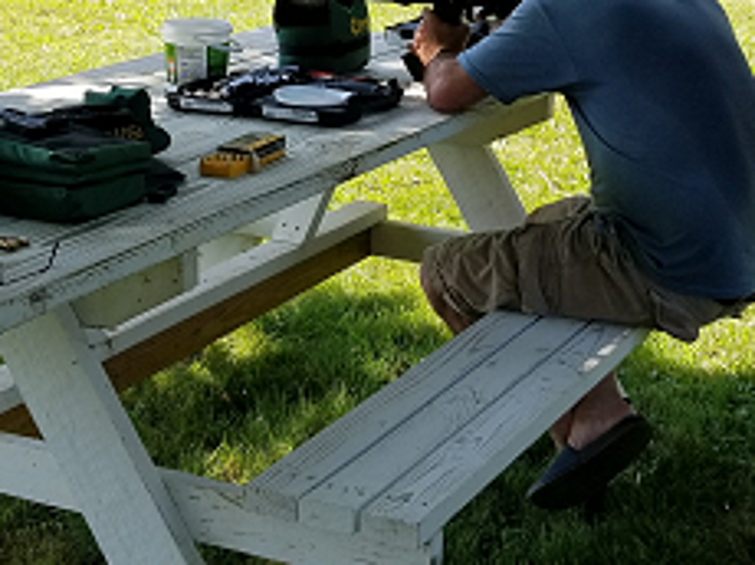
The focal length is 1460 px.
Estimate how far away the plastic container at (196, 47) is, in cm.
360.4
